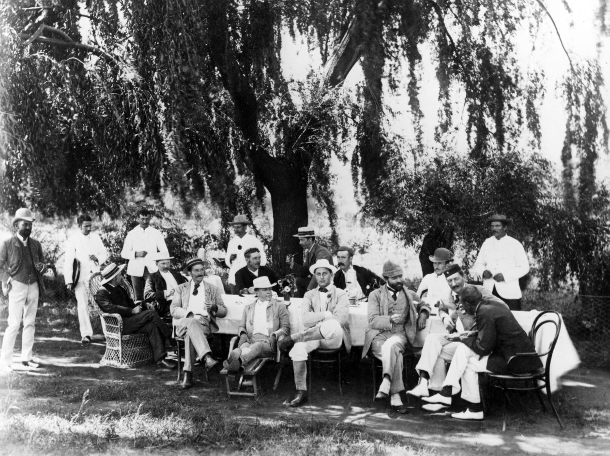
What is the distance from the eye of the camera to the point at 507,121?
720 cm

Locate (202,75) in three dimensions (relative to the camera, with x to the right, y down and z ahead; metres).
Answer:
(-1.39, -2.06, 7.54)

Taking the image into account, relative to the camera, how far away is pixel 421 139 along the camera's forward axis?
7449 mm

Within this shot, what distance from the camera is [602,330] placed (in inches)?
248

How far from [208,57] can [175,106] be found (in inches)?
37.3

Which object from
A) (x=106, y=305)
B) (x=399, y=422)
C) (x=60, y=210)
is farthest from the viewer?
(x=60, y=210)

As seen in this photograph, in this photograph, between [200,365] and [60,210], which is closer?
[200,365]

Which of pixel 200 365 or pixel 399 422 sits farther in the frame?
pixel 200 365

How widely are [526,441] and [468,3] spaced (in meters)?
5.77

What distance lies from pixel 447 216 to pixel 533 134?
1.47m

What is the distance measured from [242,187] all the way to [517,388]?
4932 millimetres

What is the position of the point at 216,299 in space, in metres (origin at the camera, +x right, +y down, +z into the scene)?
(-0.87, 0.71, 5.50)

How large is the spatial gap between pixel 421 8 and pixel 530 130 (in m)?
2.22

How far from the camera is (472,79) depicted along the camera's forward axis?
7.45m

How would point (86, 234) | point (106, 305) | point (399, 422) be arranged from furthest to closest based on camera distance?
point (86, 234) > point (106, 305) > point (399, 422)

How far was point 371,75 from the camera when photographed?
7680mm

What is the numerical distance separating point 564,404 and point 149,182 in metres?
5.87

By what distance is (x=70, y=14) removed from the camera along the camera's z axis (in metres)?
7.49

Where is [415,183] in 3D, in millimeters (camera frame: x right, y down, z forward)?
(1472, -589, 7445)

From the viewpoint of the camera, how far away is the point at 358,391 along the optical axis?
4.95 metres

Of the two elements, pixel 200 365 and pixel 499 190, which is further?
pixel 499 190

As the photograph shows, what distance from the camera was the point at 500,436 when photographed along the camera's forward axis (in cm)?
385

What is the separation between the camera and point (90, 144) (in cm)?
774
